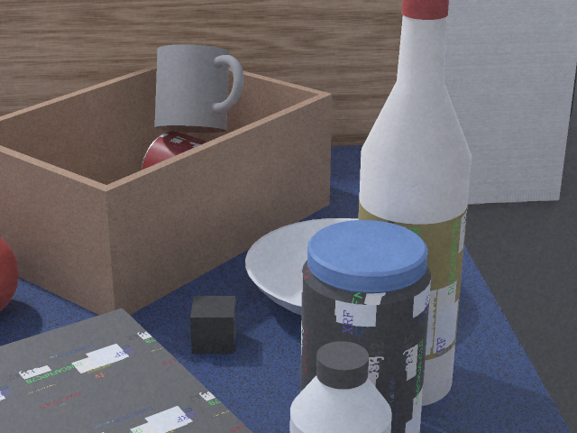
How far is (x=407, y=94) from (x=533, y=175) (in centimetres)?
220.9

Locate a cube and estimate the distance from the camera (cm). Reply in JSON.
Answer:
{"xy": [213, 325], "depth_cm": 83.2}

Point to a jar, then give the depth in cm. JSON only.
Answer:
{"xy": [370, 308], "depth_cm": 65.3}

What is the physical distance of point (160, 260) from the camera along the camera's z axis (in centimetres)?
90.9

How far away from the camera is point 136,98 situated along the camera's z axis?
1.10m

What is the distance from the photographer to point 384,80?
1237 millimetres

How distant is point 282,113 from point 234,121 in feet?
0.47

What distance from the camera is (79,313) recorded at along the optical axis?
2.947 feet

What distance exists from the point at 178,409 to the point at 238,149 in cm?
29.2

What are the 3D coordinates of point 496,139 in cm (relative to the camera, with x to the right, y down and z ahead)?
(54.3, -20.1, 277.5)

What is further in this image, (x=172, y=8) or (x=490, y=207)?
(x=490, y=207)

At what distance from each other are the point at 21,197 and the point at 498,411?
0.43 metres

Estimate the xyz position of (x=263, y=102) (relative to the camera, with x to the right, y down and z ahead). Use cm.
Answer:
(-2.6, -11.8, 109.4)

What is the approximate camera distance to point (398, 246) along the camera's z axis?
26.75 inches

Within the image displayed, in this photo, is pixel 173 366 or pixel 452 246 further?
pixel 173 366

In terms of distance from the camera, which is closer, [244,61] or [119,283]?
[119,283]

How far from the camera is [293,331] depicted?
0.87m

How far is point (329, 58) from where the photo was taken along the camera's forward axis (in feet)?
4.00

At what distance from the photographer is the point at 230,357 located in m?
0.84
